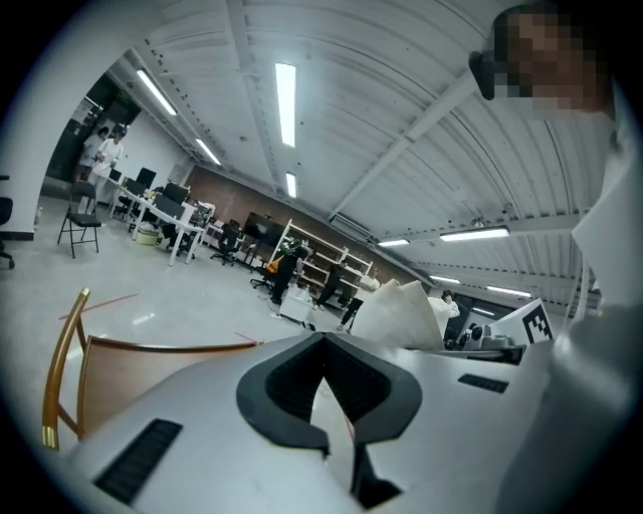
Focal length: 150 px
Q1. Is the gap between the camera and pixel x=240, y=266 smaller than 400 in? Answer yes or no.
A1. yes

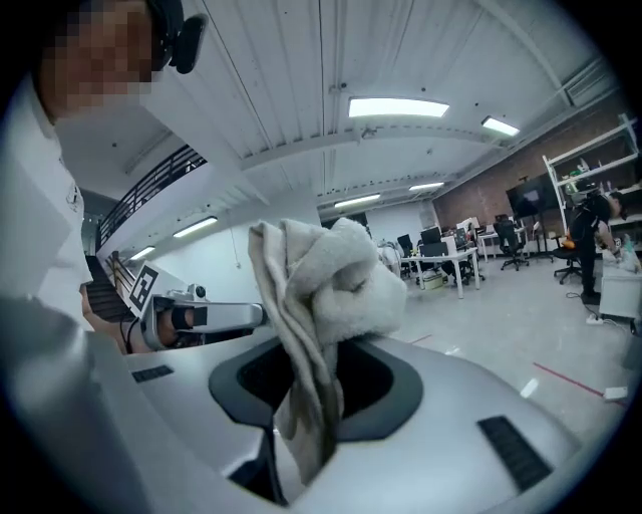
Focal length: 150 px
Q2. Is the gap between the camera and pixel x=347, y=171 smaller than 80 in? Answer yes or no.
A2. no

